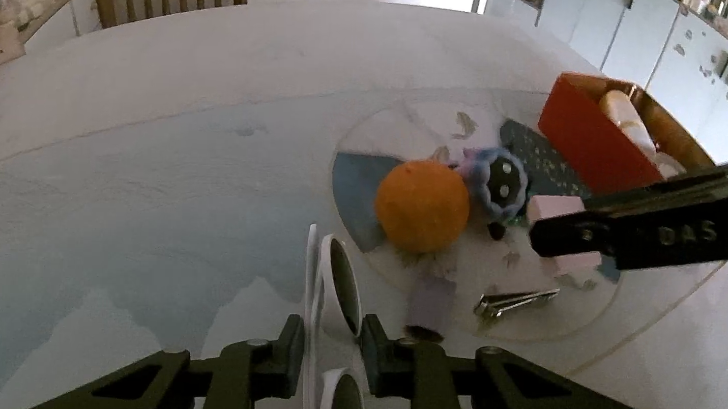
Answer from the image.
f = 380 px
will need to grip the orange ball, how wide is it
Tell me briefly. About 5.2 centimeters.
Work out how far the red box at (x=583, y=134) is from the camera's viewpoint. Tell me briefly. Somewhere near 28.2 centimeters.
